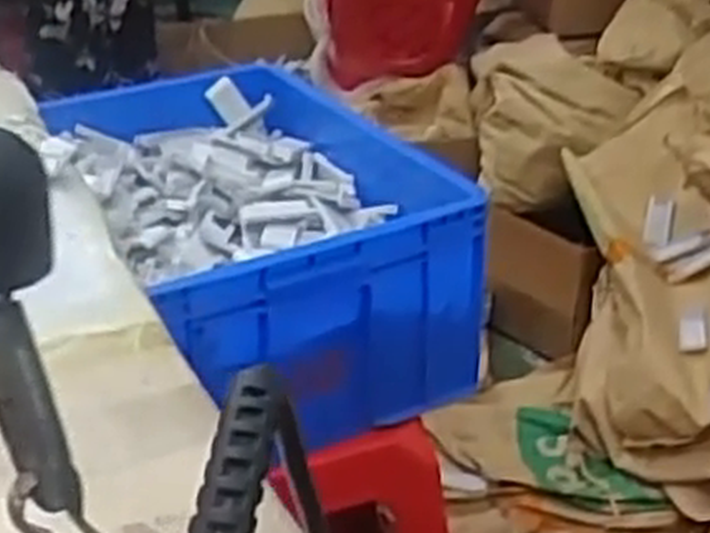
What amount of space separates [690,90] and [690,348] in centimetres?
46.4

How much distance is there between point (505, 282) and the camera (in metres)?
2.017

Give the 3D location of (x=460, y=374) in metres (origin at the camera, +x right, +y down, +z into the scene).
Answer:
(0.106, 0.108, 1.164)

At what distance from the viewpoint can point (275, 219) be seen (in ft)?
4.176

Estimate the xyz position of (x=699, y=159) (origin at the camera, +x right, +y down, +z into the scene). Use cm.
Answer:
(45.9, -14.2, 153.3)

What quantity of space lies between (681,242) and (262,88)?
2.375 feet

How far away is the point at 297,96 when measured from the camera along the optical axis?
141.8cm

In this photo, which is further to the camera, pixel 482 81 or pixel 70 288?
pixel 482 81

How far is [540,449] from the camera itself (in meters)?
1.762

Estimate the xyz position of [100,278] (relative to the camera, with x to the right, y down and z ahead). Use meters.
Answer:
(-0.188, 0.009, 0.857)

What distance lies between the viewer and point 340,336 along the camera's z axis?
107.0 cm

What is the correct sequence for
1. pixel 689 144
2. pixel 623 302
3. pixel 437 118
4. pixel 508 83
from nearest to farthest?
1. pixel 689 144
2. pixel 623 302
3. pixel 508 83
4. pixel 437 118

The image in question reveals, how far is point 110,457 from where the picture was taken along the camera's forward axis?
2.217 ft

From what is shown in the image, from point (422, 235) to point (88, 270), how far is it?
13.29 inches

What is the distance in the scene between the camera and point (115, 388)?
73.8cm

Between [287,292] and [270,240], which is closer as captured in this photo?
[287,292]

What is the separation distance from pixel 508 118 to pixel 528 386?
0.480m

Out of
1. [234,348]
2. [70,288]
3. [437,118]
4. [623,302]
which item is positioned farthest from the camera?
[437,118]

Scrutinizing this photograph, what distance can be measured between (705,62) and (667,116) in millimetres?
114

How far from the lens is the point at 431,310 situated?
1.121 meters

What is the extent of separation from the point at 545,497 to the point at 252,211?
0.671 m

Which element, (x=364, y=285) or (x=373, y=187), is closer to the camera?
(x=364, y=285)

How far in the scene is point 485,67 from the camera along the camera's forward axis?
220.6cm
